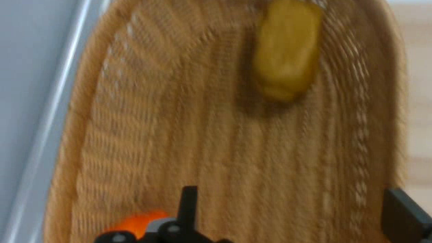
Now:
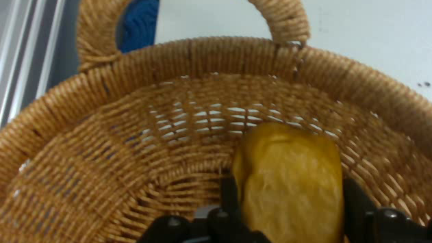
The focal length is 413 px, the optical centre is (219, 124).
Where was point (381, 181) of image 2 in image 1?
[345, 35]
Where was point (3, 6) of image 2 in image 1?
out of view
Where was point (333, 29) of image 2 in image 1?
out of view
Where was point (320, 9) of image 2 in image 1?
out of view
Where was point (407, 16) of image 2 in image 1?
out of view
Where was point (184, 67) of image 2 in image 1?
out of view
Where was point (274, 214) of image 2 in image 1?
[272, 38]
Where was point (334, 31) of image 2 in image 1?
out of view
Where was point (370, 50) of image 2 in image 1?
out of view
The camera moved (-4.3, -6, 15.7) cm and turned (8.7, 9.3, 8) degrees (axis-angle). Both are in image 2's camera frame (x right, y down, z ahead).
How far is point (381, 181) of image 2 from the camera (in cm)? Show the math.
Same point in image 1: (345, 35)
Lens distortion: small
Corrected for the turn = (345, 35) rotated by (-8.7, -9.3, -8) degrees = (264, 90)
Disparity in x = 264 − 381 = -117 px
Pixels from centre = 264 − 219 = 45 px
Depth = (focal length × move right − pixels from centre × move ahead) ÷ disparity = (413 × (-4.3) − 45 × 15.7) ÷ (-117) = (-1775.9 − 706.5) ÷ (-117) = -2482.4 ÷ (-117) = 21.2 cm
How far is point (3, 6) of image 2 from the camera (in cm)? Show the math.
Same point in image 1: out of view, so can't triangulate
Depth by eye ≈ 39.5 cm
